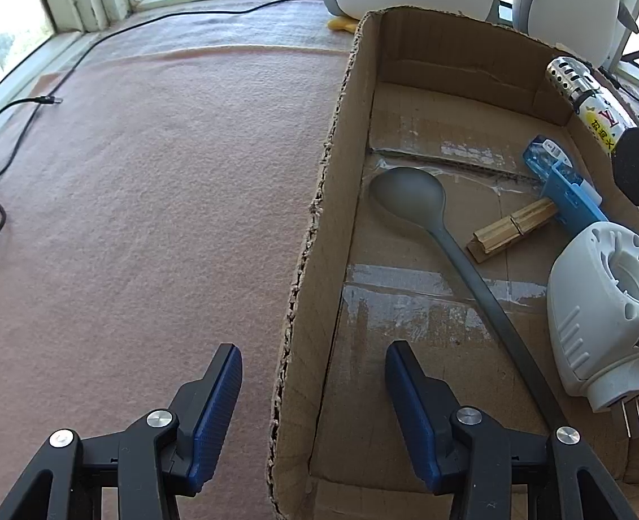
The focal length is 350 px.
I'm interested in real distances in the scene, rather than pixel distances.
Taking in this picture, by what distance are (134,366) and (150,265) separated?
51mm

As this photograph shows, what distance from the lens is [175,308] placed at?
0.145 m

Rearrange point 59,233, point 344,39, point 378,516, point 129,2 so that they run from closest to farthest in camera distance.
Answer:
point 378,516 → point 59,233 → point 344,39 → point 129,2

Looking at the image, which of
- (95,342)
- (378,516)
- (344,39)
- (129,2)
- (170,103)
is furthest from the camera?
(129,2)

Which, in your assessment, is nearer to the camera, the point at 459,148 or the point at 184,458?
the point at 184,458

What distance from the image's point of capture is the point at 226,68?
9.69 inches

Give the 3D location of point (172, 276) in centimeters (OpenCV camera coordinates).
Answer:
(-6.9, 0.8, 15.3)

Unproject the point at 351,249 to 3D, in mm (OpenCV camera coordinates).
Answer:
(14, -5, 155)

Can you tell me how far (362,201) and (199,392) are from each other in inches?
4.62

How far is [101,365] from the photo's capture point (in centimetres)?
13.0

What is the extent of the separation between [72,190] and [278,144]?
0.461 feet

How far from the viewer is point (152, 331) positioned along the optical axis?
0.139 metres

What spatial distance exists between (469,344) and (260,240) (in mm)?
104

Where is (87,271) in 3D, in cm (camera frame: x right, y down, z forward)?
(-12.2, 0.6, 15.4)

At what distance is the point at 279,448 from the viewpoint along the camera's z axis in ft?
0.211

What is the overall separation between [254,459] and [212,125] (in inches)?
7.55

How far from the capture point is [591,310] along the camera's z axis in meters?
0.092

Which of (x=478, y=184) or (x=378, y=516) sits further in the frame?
(x=478, y=184)

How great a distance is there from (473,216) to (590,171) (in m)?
0.114

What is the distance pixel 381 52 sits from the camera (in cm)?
20.7

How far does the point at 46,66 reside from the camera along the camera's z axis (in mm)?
290

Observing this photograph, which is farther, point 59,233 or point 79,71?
point 79,71

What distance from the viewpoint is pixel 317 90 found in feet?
0.737
